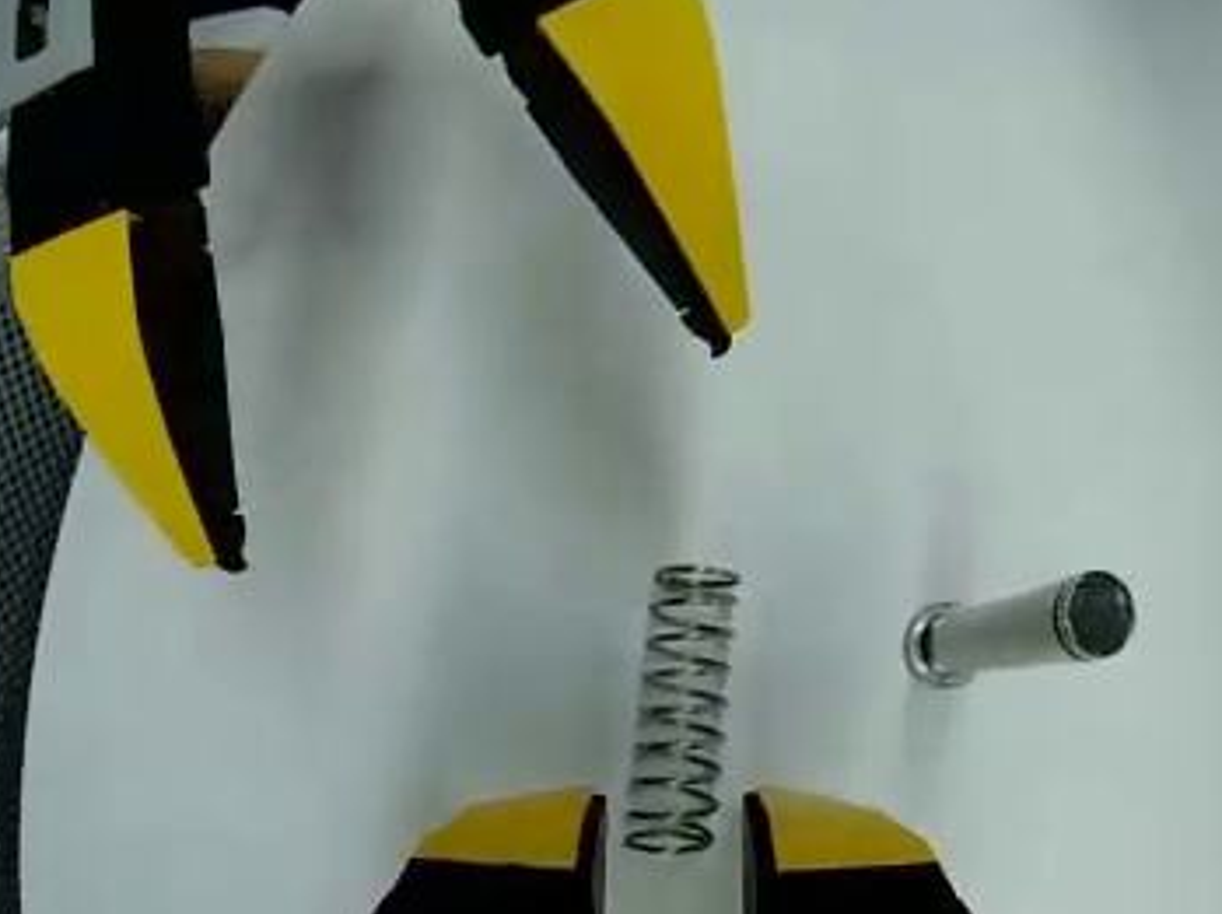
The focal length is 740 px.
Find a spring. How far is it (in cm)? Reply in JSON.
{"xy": [695, 600], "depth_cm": 13.1}
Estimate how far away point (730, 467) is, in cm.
14.4
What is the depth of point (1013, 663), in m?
0.094
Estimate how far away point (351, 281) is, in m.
0.159
